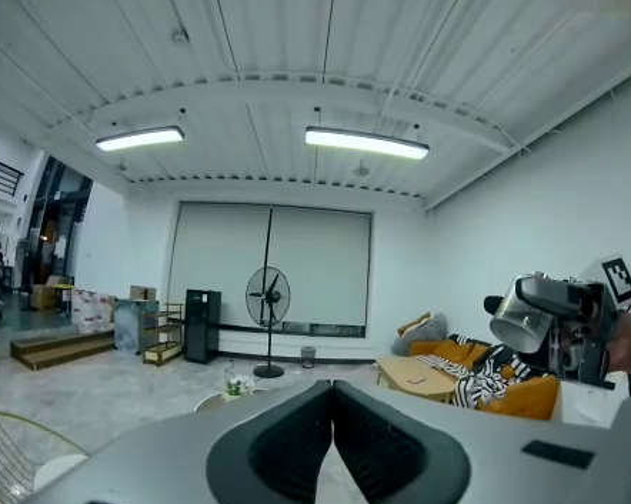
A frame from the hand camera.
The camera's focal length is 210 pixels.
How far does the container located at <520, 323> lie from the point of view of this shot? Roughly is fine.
17 centimetres

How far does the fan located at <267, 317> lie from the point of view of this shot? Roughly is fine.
295 centimetres

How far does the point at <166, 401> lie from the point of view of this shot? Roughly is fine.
157 centimetres

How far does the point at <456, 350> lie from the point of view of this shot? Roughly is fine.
222 centimetres

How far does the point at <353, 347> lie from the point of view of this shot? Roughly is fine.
326 centimetres

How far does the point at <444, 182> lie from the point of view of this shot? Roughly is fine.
300 centimetres

